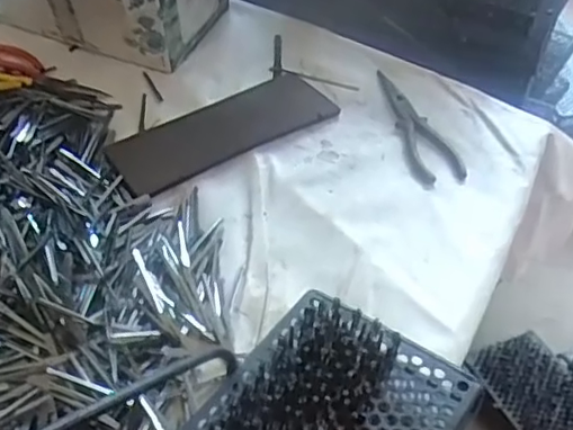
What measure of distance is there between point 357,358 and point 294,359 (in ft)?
0.15

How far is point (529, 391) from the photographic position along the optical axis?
108.9 centimetres

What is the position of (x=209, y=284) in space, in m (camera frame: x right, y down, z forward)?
(-0.069, 0.062, 0.611)

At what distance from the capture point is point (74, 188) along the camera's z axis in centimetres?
67.7

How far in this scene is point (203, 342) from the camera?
568mm

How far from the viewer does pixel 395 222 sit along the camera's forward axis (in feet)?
2.22

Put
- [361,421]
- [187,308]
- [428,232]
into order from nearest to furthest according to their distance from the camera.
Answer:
[361,421]
[187,308]
[428,232]

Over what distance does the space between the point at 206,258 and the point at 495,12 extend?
19.11 inches

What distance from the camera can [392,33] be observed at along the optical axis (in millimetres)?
946

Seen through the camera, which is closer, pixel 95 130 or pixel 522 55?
pixel 95 130

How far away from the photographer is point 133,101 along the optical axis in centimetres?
79.1

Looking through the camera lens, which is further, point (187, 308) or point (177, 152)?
point (177, 152)

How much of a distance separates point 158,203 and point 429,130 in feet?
1.04

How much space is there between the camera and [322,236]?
0.65 meters

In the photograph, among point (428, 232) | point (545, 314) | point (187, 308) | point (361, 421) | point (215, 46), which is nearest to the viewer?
point (361, 421)

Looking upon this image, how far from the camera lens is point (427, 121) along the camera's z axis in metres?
0.79

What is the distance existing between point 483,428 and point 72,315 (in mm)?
751

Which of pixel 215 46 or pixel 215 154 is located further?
pixel 215 46

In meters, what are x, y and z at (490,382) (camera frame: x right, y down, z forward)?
(0.322, 0.265, 1.100)

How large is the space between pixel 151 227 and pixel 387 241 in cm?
22.7

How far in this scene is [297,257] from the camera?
63.8cm

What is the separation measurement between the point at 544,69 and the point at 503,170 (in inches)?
22.41

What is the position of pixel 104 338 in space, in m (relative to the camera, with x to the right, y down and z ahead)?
(-0.145, 0.098, 0.537)
